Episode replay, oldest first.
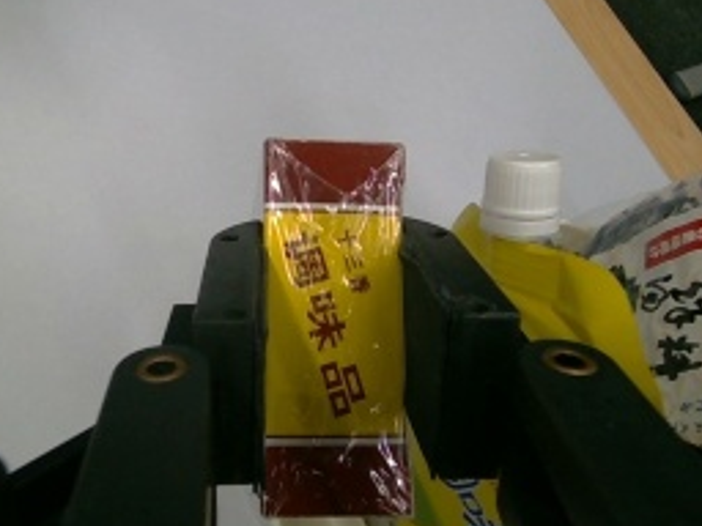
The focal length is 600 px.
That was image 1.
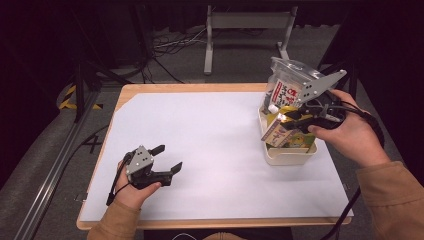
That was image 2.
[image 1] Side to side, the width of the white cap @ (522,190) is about two centimetres.
